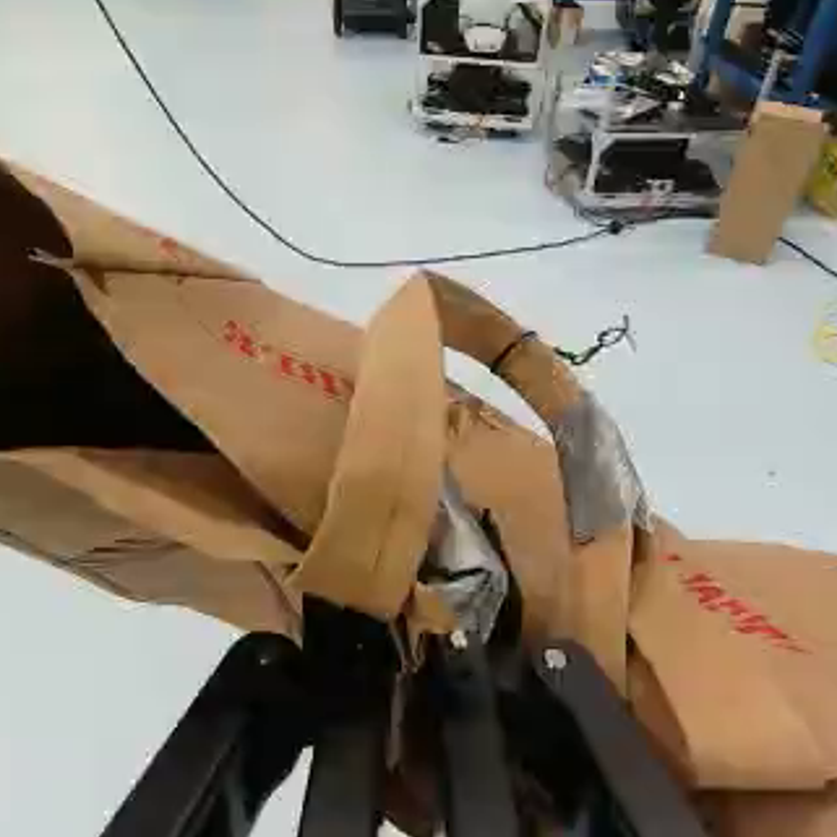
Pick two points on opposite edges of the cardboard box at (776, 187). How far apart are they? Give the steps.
Real span ≈ 21.6 cm
Edge pixels: (735, 169), (799, 197)
Span in pixels = √((799 - 735)² + (197 - 169)²) = 70 px
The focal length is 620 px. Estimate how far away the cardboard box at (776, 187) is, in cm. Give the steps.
Distance from the camera = focal length · real span / span in pixels = 620 · 21.6 / 70 = 191.3 cm
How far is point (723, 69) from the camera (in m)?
2.438
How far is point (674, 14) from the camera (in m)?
2.676
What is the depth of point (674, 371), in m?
1.603
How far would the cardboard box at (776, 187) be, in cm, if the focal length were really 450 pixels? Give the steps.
Distance from the camera = focal length · real span / span in pixels = 450 · 21.6 / 70 = 138.9 cm
